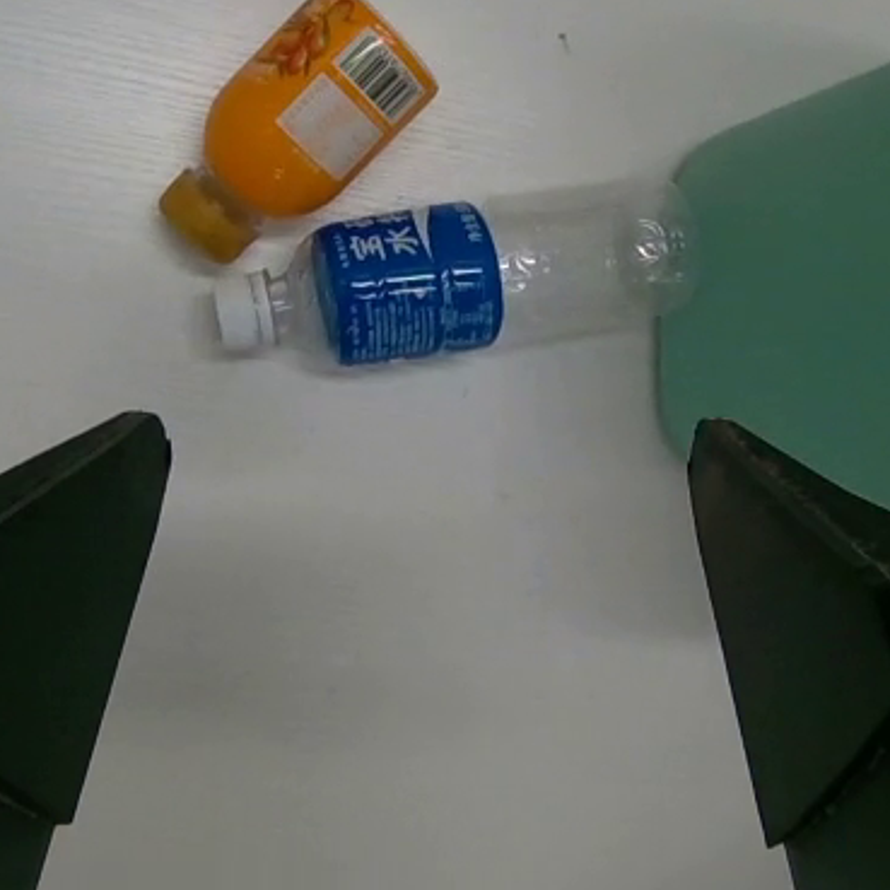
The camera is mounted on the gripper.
left or right: which way must the bottle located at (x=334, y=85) be moved to line up with the gripper?
Answer:
right
Work out the camera-relative left/right, up/down and forward/back move that takes the blue label located at (x=408, y=278) to the spot where the bottle located at (x=334, y=85) is. Use cm. Use signs: + is right and down and forward.
Answer:
(-2.8, -7.4, -1.9)
